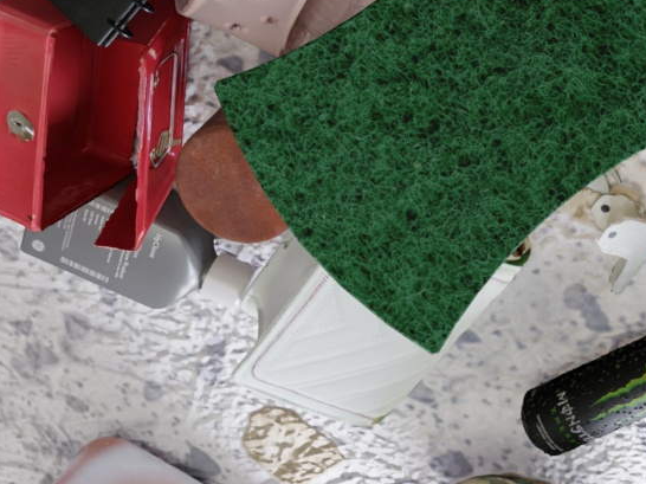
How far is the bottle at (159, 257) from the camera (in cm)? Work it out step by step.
Opposite edges: (55, 223), (240, 304)
Real size ~ 15.5 cm
Size in the image = sqrt((240 - 55)**2 + (304 - 223)**2) = 202 px
Focal length ~ 1090 px
Distance from the camera = focal length * real size / size in the image = 1090 * 15.5 / 202 = 83.6 cm
